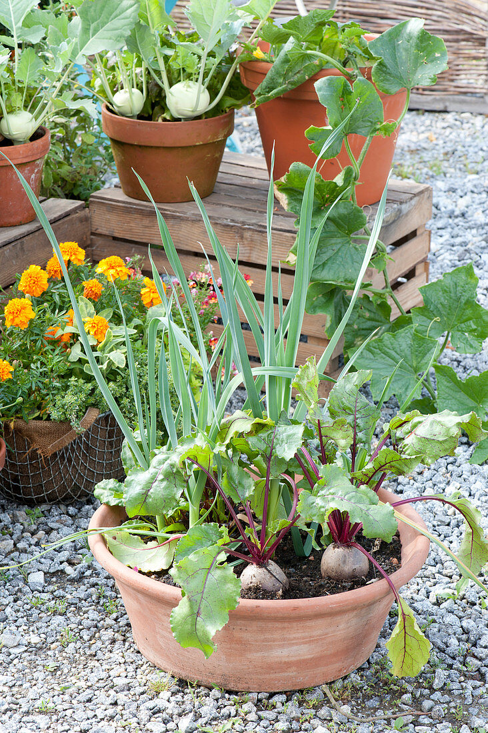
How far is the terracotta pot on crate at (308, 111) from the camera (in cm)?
283.3
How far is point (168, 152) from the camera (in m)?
2.924
